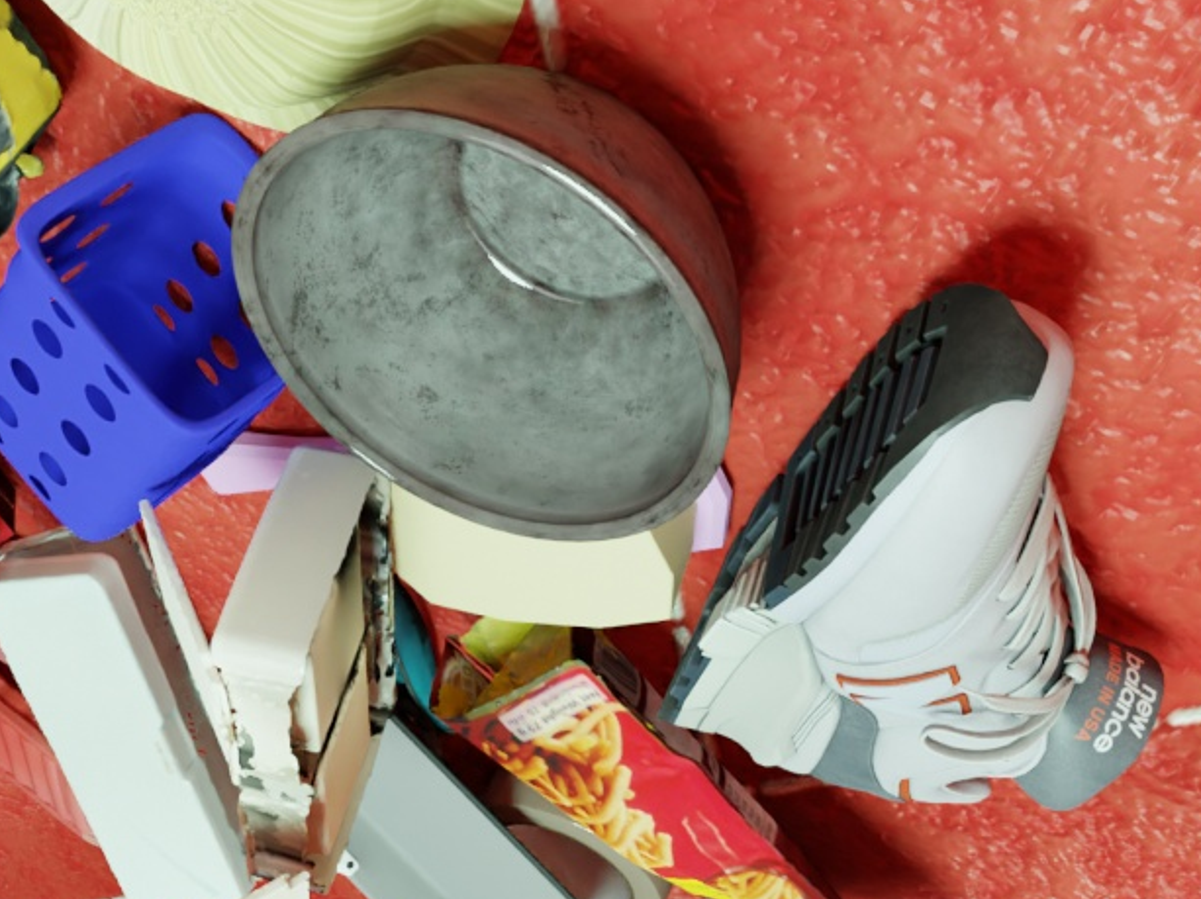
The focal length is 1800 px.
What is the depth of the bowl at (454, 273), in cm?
49.1
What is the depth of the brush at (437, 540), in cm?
62.8
